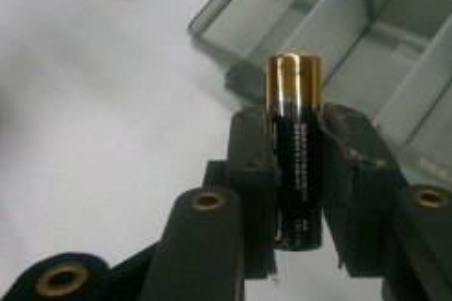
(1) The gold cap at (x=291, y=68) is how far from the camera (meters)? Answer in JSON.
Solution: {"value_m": 0.095}
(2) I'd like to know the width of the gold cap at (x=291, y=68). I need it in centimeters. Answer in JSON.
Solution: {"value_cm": 1.2}
